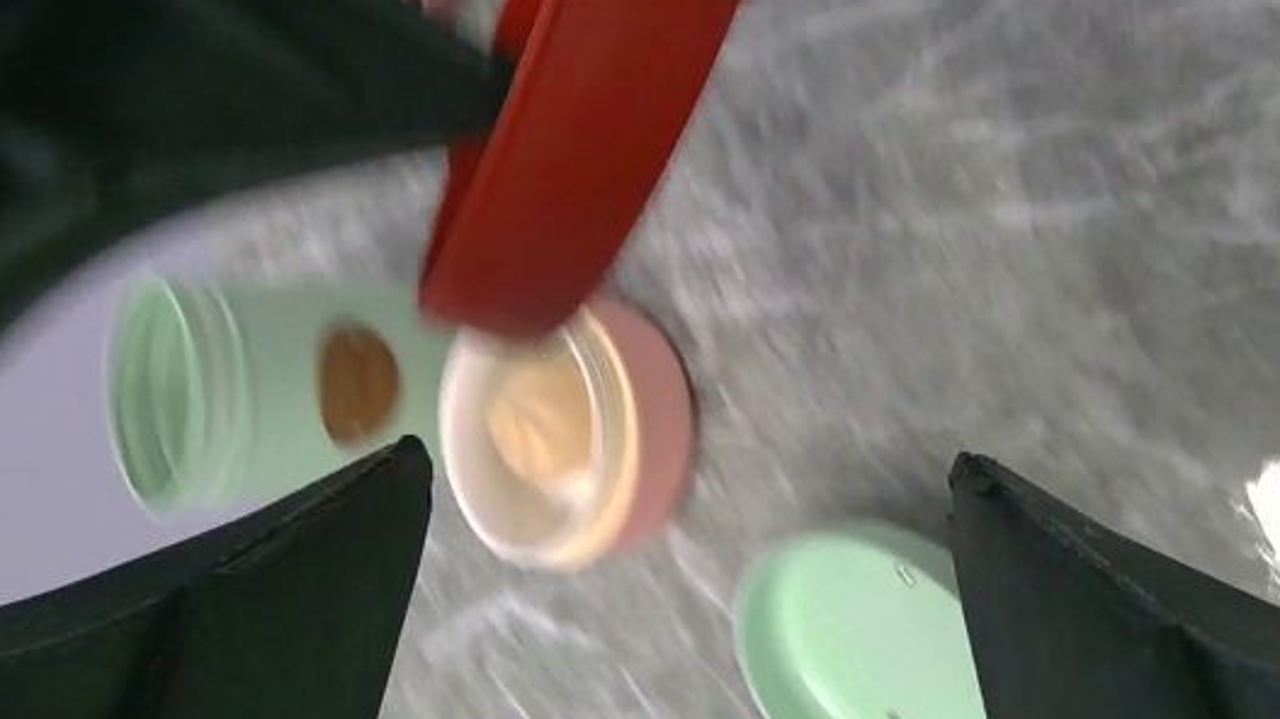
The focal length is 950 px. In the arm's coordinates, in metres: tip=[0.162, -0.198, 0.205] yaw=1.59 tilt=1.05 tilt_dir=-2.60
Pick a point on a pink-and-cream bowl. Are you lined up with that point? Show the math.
Pink-and-cream bowl: at (569, 431)
Spot straight below the gripper: (1126, 411)
Offset right in the image ≈ -0.219 m
Offset up in the image ≈ -0.019 m
Image right, in the arm's axes = (cos(yaw), sin(yaw)) = (cos(1.59), sin(1.59)) = (-0.019, 1.000)
Image up, in the arm's axes = (-sin(yaw), cos(yaw)) = (-1.000, -0.019)
Move = offset right × image right + offset up × image up = -0.219 × (-0.019, 1.000) + (-0.019) × (-1.000, -0.019) = (0.023, -0.219) m
Goal = tip + move = (0.162, -0.198) + (0.023, -0.219) = (0.185, -0.417) m
Distance to move = √(0.023² + (-0.219)²) = 0.220 m
Lined up (within 0.02 m)? 0.220 ≥ 0.02, so no
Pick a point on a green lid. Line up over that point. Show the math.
Green lid: at (851, 630)
Spot straight below the gripper: (1126, 411)
Offset right in the image ≈ -0.091 m
Offset up in the image ≈ -0.084 m
Image right, in the arm's axes = (cos(yaw), sin(yaw)) = (cos(1.59), sin(1.59)) = (-0.019, 1.000)
Image up, in the arm's axes = (-sin(yaw), cos(yaw)) = (-1.000, -0.019)
Move = offset right × image right + offset up × image up = -0.091 × (-0.019, 1.000) + (-0.084) × (-1.000, -0.019) = (0.086, -0.089) m
Goal = tip + move = (0.162, -0.198) + (0.086, -0.089) = (0.248, -0.287) m
Distance to move = √(0.086² + (-0.089)²) = 0.124 m
Lined up already (within 0.02 m)? 0.124 ≥ 0.02, so no
